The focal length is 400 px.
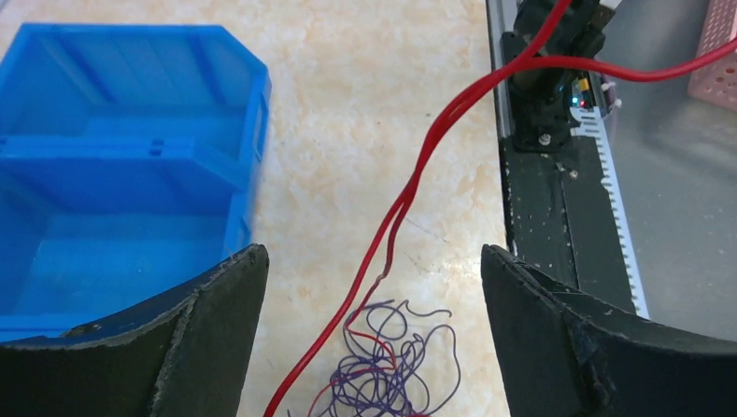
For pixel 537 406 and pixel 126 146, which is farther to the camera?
pixel 126 146

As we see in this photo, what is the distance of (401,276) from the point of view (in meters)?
0.415

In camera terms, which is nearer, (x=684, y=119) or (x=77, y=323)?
(x=77, y=323)

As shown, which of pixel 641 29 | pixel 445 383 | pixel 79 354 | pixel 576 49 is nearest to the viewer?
pixel 79 354

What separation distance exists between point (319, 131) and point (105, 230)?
10.20 inches

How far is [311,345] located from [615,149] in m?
0.420

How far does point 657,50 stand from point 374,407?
60.2 centimetres

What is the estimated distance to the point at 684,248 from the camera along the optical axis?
0.428 metres

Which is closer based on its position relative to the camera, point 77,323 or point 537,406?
point 537,406

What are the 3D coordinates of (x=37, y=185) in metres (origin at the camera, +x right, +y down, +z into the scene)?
(-0.316, -0.022, 0.383)

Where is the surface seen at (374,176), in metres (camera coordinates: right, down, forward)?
(0.006, -0.037, 0.466)

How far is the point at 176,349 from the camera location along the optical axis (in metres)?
0.082

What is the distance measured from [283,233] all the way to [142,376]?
367 millimetres

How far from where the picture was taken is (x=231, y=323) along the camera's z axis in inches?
4.40

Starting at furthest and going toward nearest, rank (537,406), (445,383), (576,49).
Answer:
(576,49) > (445,383) > (537,406)

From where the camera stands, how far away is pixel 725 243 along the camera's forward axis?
1.412 feet

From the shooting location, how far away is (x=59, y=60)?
43.4 cm

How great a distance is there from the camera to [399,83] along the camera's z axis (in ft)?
1.731

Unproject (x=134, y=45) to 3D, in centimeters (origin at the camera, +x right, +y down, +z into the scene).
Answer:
(-24.7, -17.3, 42.2)

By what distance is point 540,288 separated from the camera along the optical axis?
0.099 metres

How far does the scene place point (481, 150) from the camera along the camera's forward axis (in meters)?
0.484

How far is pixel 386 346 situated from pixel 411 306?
1.82 inches

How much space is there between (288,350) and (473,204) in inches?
9.75
